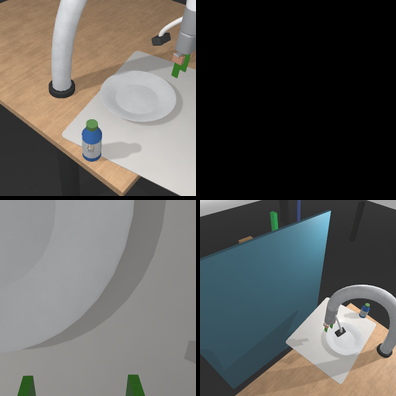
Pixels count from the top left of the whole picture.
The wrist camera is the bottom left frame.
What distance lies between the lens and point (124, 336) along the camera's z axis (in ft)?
0.703

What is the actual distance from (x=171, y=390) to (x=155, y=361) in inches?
1.83

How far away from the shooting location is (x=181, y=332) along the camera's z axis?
0.216m

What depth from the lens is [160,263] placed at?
0.609ft

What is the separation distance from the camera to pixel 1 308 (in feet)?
0.598

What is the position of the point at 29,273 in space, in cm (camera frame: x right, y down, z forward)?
(-5.7, -2.0, 17.6)

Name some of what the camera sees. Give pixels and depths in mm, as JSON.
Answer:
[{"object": "plate", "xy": [5, 269], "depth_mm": 173}]

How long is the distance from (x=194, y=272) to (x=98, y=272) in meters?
0.086

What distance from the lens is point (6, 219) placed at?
158 mm

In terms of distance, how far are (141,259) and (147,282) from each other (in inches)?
0.83

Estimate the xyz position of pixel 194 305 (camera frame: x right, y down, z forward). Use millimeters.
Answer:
(86, 7, 205)

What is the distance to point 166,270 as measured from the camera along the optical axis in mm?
188

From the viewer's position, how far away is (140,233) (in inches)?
6.85

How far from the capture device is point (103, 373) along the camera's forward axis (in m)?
0.233
